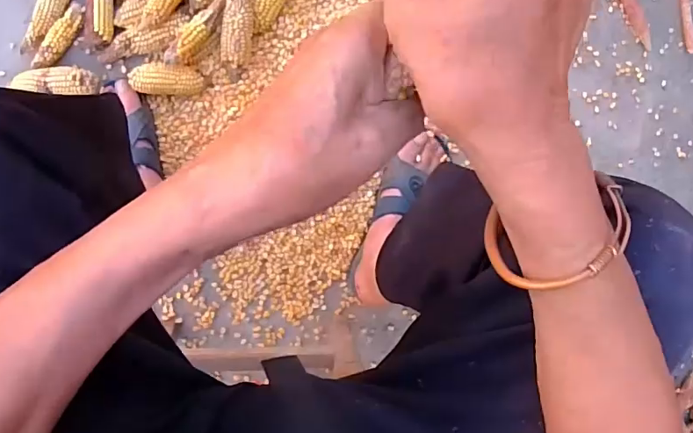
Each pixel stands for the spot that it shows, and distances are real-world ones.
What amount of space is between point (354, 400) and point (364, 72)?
10.51 inches

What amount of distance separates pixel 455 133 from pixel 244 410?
0.914ft

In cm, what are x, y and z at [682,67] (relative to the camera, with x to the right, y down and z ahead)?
(55.7, -26.5, 76.3)

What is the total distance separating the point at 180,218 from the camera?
0.668ft

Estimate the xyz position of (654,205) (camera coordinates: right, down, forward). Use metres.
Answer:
(0.190, -0.009, 0.297)

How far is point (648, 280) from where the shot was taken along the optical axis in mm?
283

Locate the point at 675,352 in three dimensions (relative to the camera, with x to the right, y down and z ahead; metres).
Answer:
(0.203, 0.082, 0.283)

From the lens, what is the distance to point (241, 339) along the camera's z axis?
754mm

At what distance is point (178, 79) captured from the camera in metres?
0.64

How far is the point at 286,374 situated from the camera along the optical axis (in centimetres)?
41.6

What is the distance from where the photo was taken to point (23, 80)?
0.61 metres

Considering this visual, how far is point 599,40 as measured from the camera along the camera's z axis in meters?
0.74

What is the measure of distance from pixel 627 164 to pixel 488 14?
2.406 ft

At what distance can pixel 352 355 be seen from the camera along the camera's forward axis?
66.2 centimetres

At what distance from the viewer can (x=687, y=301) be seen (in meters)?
0.28

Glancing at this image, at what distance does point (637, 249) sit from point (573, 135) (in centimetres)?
11.6
